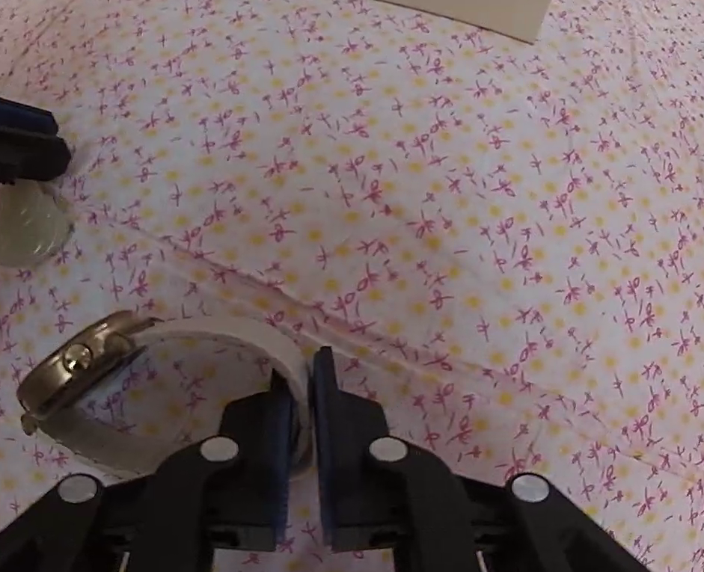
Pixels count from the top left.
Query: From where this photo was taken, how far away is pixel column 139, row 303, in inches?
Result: 5.4 inches
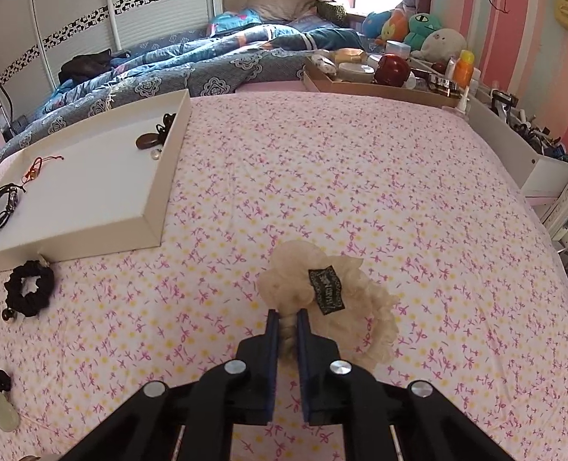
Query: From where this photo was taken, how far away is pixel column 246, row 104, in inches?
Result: 12.8 inches
